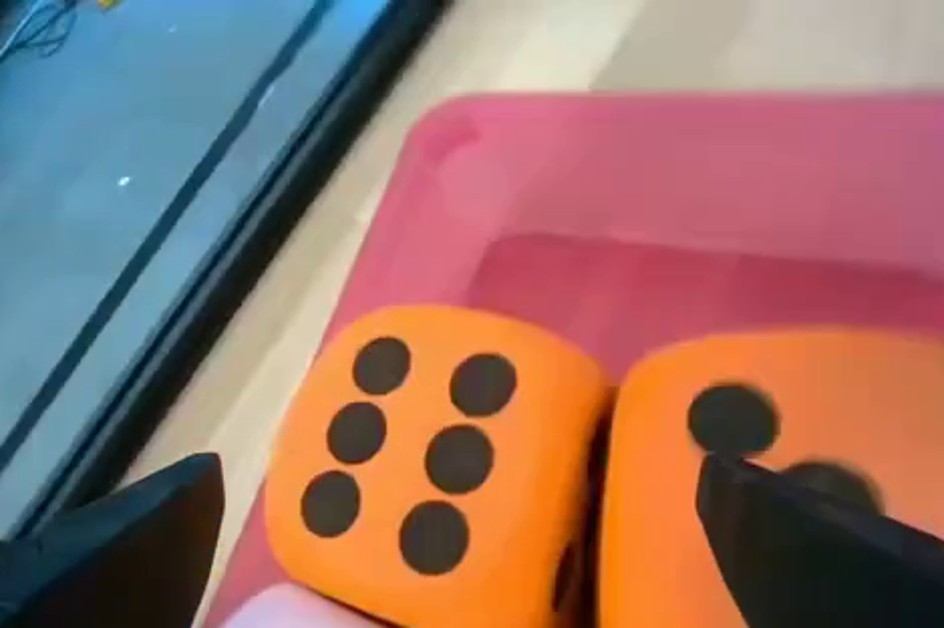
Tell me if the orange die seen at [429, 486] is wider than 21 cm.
No.
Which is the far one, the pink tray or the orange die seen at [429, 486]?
The pink tray.
